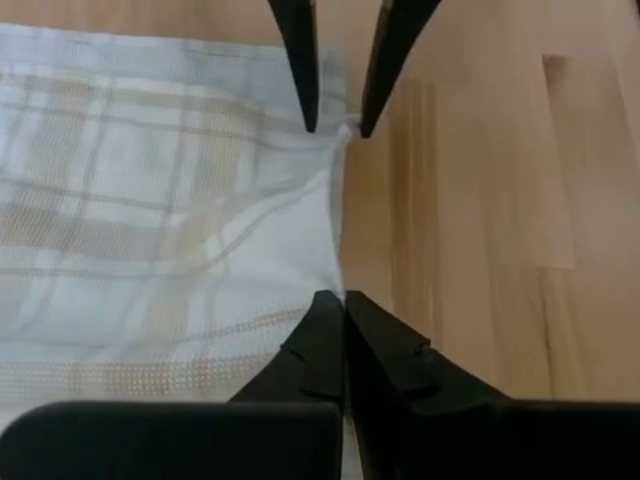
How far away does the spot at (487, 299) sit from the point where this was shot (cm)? 19.8
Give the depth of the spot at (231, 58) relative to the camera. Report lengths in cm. 21.7
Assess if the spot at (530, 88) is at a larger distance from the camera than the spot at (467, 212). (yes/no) yes
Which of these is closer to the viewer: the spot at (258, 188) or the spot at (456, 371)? spot at (456, 371)
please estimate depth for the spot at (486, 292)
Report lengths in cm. 19.9
